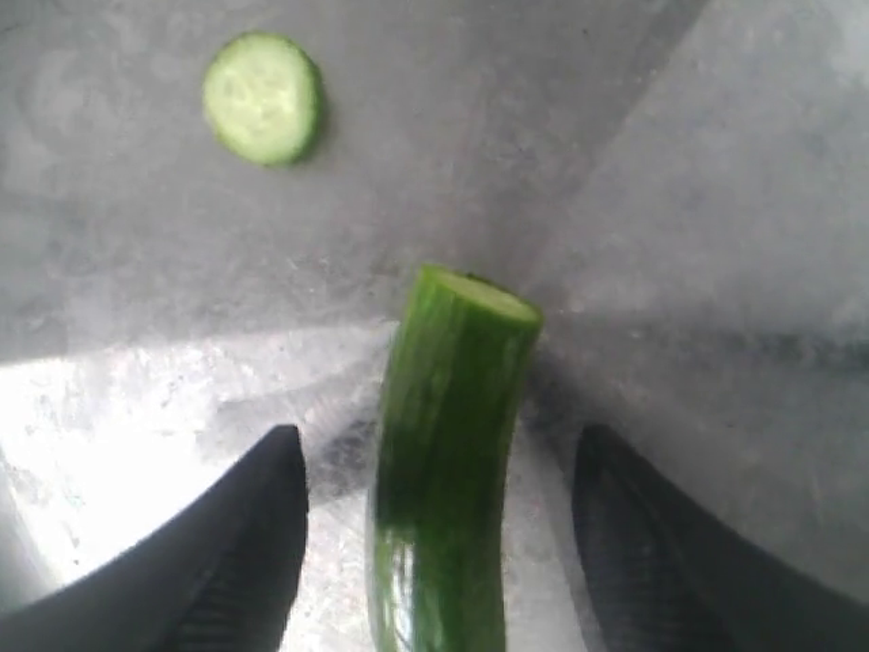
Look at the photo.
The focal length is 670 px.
How far must the arm move sideways so the gripper is aligned with the plate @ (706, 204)? Give it in meters.
=> right 0.05
The vegetable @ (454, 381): offset from the fingertips, in the hand frame? Give it in meters.
=> right 0.00 / up 0.02 / back 0.00
In the eye-in-hand camera, how far vertically is the plate from the gripper's approach line? Give it in meters.
=> up 0.04
the depth at the plate? Give it in meters. Leave out the unit.
=> 0.13
